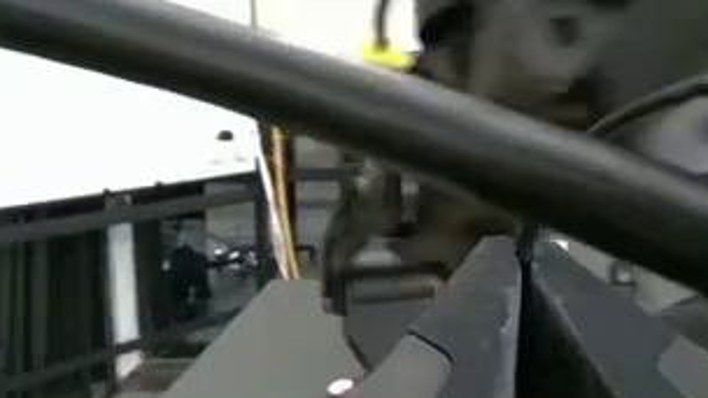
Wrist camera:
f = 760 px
how far away is pixel column 112, row 308 from the camera in this shot
Give it in centimeters. 310.1 centimetres
Say the depth of pixel column 618, row 389. Give it in centimeters. 6.3 centimetres
Checking: how far is pixel column 50, row 84 from my camera right now? Give it in centimeters. 259.8 centimetres
Range to pixel column 606, row 333? Give it in centimeters. 7.3 centimetres
Is pixel column 564, row 89 set back farther from the camera than pixel column 457, row 375? True or false? true
Range to pixel column 257, row 303? Give it in centimeters. 126.7 centimetres
